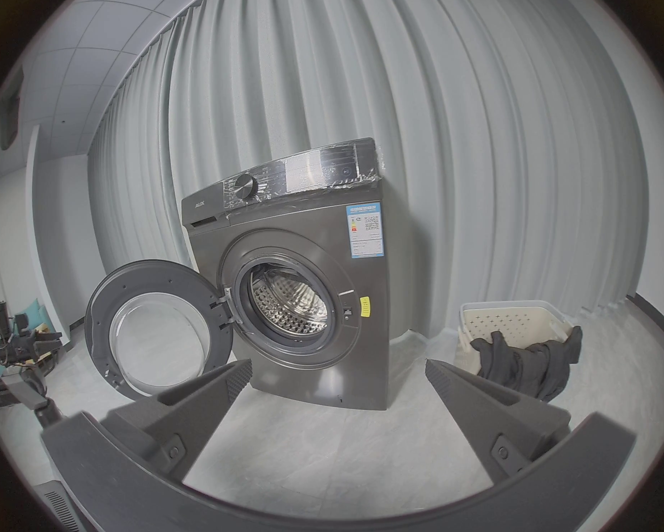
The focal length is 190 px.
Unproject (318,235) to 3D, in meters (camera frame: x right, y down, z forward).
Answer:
(-0.028, -0.066, 0.398)

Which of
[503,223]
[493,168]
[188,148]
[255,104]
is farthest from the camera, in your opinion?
[188,148]

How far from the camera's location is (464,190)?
2.172ft

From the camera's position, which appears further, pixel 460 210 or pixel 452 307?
pixel 452 307

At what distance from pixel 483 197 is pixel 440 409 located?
84.0 centimetres

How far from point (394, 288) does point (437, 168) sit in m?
0.54

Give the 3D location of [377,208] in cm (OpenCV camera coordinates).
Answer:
(8.9, -11.4, 35.1)

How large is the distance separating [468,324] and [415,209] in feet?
1.68

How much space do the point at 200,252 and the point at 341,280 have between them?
45.1 centimetres

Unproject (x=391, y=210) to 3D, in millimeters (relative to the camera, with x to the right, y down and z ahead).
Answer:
(240, -227, 721)

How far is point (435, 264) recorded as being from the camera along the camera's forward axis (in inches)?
29.22

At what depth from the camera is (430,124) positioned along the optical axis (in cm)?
55.7

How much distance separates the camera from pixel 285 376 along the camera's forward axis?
60.9 centimetres

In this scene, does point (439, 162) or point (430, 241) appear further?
point (430, 241)

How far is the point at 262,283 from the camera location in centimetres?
59.3

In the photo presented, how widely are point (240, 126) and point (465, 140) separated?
1.09 m

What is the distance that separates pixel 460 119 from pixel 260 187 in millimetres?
834

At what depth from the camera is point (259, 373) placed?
0.65 metres

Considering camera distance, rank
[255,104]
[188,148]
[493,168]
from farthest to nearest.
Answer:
[188,148] > [255,104] > [493,168]

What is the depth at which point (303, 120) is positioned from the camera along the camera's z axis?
2.497 feet

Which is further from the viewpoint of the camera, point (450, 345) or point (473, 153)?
point (450, 345)

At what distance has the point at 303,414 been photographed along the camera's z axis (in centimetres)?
60.4

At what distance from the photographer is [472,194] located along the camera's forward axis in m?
0.64
